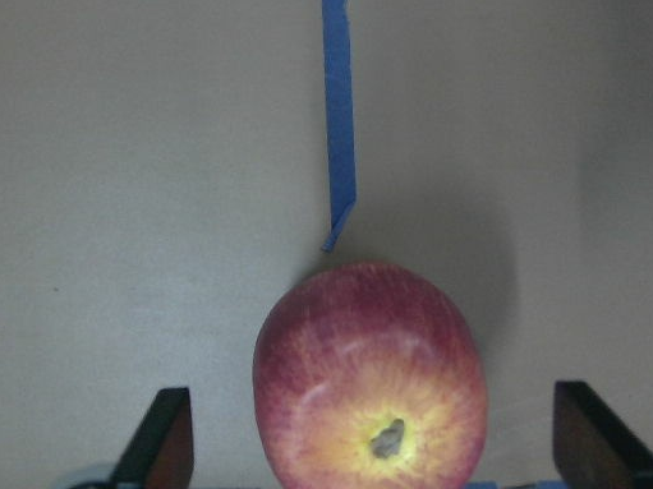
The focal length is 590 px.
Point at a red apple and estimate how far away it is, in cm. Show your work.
Pixel: (371, 392)
Edges: (253, 376), (482, 376)
Size in the image = 482 - 253 = 229 px
Physical size ≈ 7.1 cm
Distance from the camera = focal length · physical size / size in the image = 590 · 7.1 / 229 = 18.3 cm
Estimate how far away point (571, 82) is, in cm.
21.3
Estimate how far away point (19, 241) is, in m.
0.229
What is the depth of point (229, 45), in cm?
21.8
